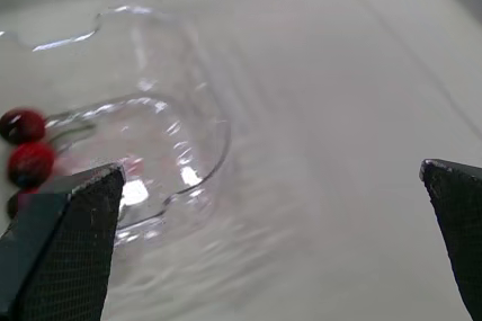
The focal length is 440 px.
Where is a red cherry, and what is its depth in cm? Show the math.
Pixel: (23, 125)
Endpoints: (21, 108), (21, 143)
Apparent size = 143 - 108 = 35 px
True size ≈ 2.5 cm
Depth = focal length * true size / apparent size = 440 * 2.5 / 35 = 31.4 cm
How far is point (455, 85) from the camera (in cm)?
37.7
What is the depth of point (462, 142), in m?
0.34
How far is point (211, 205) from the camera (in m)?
0.30
